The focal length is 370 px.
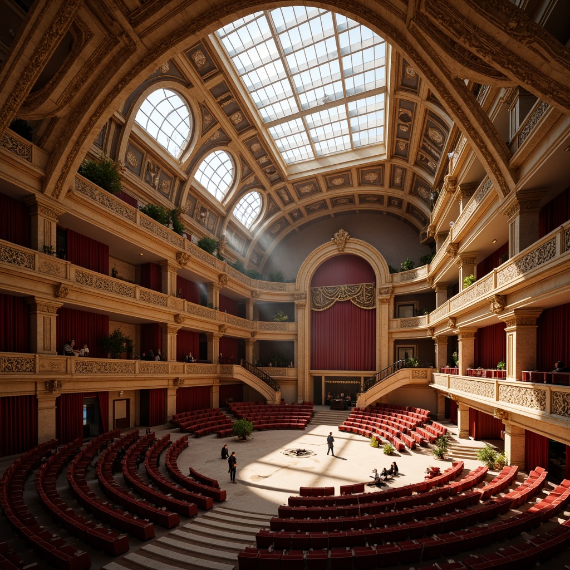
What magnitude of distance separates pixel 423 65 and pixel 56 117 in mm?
13331

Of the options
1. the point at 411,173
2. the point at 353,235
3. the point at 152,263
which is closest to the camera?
the point at 152,263

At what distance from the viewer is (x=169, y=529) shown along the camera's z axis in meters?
8.61

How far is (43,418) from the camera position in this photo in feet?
43.7

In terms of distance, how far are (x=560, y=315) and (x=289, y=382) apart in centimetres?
2063

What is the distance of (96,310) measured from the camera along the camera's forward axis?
53.7 ft

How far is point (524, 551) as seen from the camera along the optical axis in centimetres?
675

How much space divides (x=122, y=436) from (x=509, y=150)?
1793 cm

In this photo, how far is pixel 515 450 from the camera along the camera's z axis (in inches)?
490

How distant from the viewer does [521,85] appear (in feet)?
27.8

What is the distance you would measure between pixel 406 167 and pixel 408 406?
16251 mm

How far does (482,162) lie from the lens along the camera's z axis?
39.2 ft

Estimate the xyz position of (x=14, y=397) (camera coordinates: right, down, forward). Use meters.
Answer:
(-9.09, 3.76, 12.52)

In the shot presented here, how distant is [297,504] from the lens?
9.61 meters

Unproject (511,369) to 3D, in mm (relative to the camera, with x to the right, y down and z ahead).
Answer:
(7077, 2649, 11641)

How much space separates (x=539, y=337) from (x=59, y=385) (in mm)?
16475

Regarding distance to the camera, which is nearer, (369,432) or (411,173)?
(369,432)

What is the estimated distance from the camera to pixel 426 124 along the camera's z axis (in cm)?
1972

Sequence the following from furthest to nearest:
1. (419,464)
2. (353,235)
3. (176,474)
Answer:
(353,235) → (419,464) → (176,474)

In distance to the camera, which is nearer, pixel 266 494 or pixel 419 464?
pixel 266 494

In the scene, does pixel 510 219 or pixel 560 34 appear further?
pixel 510 219

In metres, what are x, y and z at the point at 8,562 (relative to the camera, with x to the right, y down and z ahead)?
(-4.20, 4.21, 5.66)

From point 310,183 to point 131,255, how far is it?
15.3 metres
